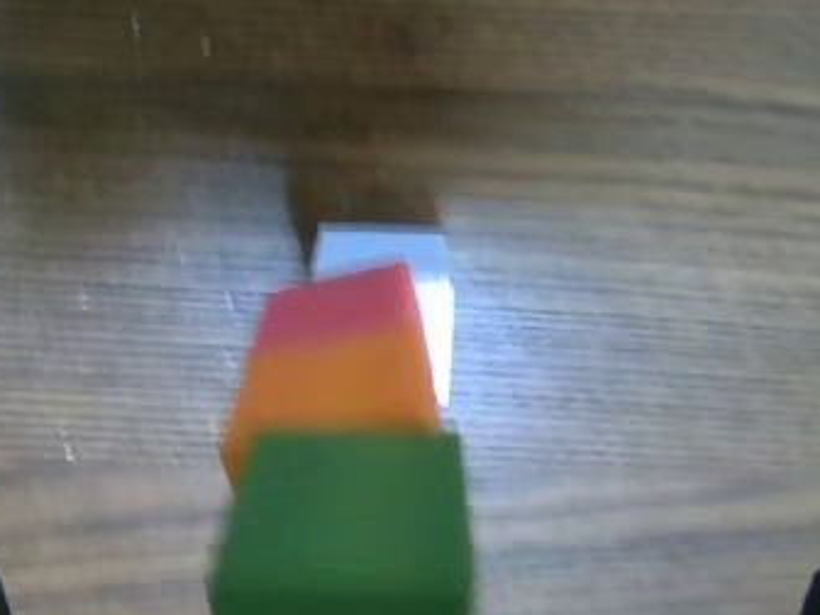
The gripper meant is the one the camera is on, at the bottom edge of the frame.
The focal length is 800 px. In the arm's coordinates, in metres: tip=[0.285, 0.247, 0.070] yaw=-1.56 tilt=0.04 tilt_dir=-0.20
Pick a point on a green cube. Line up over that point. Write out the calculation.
Green cube: pixel (338, 591)
Going straight down, the gripper lands at: (394, 612)
Error right in the picture ≈ -0.006 m
Error up in the picture ≈ 0.019 m
Picture right, in the arm's axes = (cos(yaw), sin(yaw)) = (cos(-1.56), sin(-1.56)) = (0.011, -1.000)
Picture up, in the arm's axes = (-sin(yaw), cos(yaw)) = (1.000, 0.011)
Move = error right × picture right + error up × picture up = -0.006 × (0.011, -1.000) + 0.019 × (1.000, 0.011) = (0.019, 0.006) m
New position = tip + move = (0.285, 0.247) + (0.019, 0.006) = (0.304, 0.253) m
Distance to move = √(0.019² + 0.006²) = 0.01992 m
Lined up to begin with (within 0.02 m)? 0.01992 < 0.02, so yes
